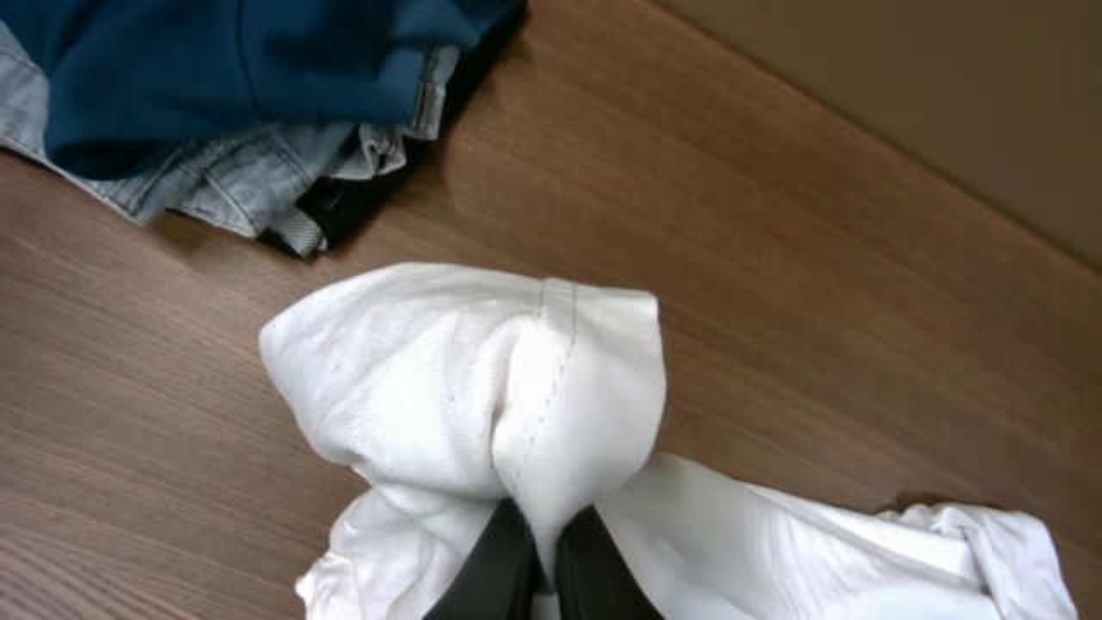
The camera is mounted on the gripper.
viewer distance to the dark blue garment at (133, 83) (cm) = 24.6
